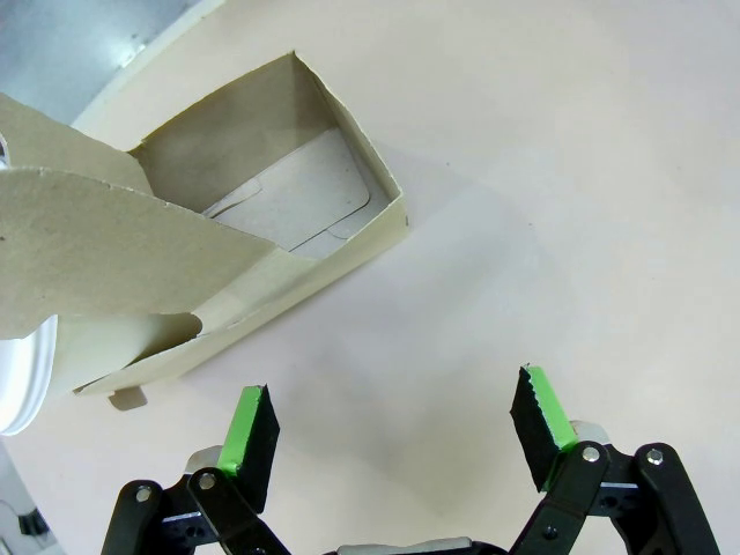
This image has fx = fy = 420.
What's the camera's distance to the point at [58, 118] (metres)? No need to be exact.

The camera is 1.40 metres from the point at [58, 118].

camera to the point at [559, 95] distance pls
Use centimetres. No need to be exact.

Around 23 centimetres.

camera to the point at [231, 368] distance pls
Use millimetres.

That's 249 millimetres.

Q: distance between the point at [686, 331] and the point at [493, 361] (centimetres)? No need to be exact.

The distance is about 13 centimetres.

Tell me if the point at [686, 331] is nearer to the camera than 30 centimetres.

Yes.

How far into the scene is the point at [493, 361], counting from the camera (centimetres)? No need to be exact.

About 23 centimetres from the camera.

